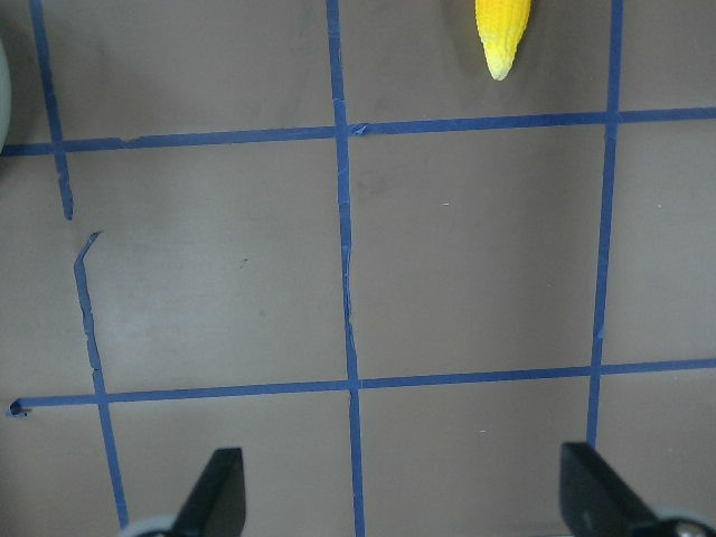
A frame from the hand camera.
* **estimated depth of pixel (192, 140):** 0.449 m.
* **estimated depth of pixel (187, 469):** 0.527 m.
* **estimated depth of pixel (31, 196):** 0.457 m.
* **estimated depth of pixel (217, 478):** 0.127 m.
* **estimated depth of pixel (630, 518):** 0.110 m.
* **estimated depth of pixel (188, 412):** 0.512 m.
